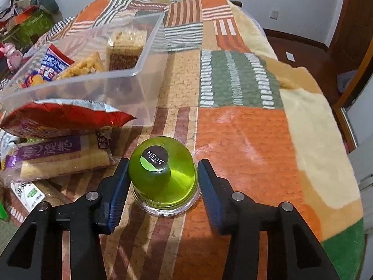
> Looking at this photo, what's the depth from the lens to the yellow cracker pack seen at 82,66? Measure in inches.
7.9 inches
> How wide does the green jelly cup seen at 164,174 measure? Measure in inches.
1.7 inches
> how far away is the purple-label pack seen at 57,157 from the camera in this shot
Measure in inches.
5.1 inches
